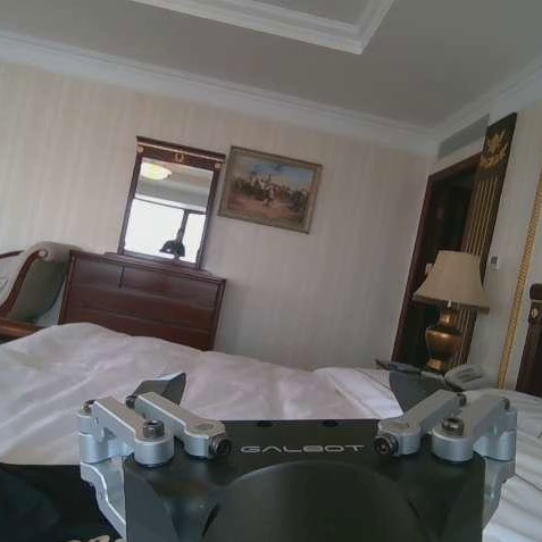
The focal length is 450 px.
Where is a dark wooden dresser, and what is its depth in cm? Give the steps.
Location: (124, 294)
Endpoints: (67, 284), (218, 312)
Size in pixels = √((218 - 67)² + (312 - 284)²) = 154 px
Physical size ≈ 107.9 cm
Distance = focal length × physical size / size in pixels = 450 × 107.9 / 154 = 315.3 cm
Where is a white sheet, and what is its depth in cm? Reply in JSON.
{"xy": [1, 403], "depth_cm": 88.2}
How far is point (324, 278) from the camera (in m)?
3.738
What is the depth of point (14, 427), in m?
0.805
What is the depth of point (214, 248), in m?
3.660
